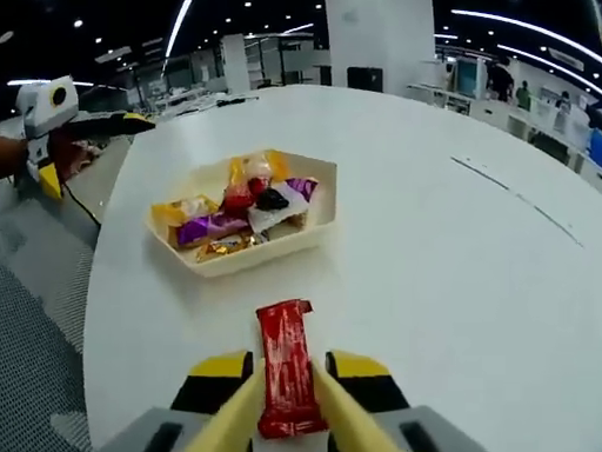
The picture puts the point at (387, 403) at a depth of 6 cm.
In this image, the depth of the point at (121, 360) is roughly 13 cm.
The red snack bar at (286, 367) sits 12 cm from the camera.
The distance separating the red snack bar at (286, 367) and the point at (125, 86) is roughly 690 cm.
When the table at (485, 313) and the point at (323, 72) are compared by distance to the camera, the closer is the table at (485, 313).
